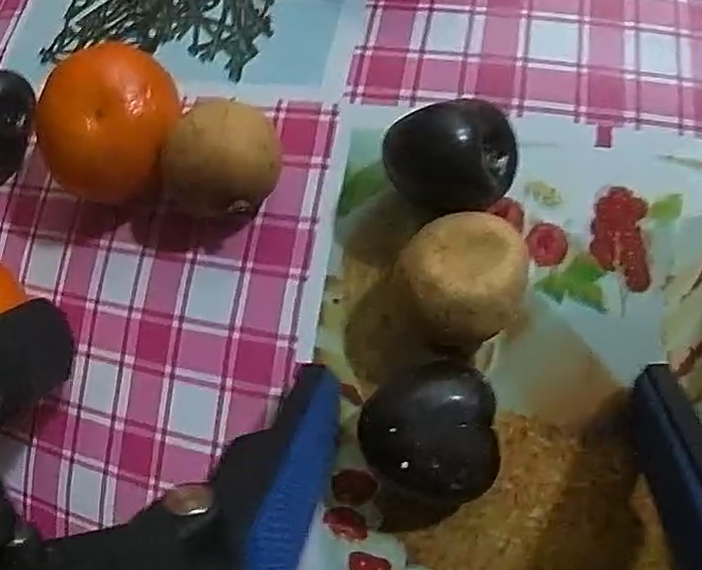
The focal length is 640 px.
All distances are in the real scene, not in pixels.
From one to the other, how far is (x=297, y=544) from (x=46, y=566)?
1.50 inches

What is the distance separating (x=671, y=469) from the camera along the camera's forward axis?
8.5 centimetres

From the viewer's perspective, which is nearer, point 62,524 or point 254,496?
point 254,496

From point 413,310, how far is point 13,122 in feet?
0.39

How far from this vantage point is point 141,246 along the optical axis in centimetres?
14.7

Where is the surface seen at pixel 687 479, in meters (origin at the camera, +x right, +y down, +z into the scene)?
(0.047, 0.030, 0.079)

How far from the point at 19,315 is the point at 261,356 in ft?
0.17

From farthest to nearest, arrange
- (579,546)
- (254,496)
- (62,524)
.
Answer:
(62,524), (579,546), (254,496)

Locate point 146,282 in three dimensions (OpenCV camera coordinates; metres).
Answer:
(-0.049, 0.000, 0.145)

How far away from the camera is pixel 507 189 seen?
12.0 cm

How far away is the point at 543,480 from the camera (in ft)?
0.38

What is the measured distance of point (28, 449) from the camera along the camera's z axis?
0.467 feet

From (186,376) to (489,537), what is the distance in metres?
0.07

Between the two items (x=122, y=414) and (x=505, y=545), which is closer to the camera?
(x=505, y=545)

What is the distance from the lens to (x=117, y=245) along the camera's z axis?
0.15 m

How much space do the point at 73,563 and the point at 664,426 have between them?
0.09m

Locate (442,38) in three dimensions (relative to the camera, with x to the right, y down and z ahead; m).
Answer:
(0.021, -0.059, 0.142)

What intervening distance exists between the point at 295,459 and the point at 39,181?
0.11m

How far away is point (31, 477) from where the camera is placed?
0.14m

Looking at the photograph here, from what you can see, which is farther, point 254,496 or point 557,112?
point 557,112

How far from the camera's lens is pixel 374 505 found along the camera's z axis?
0.404ft

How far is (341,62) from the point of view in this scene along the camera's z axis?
5.73 inches

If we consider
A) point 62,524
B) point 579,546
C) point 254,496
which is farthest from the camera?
point 62,524
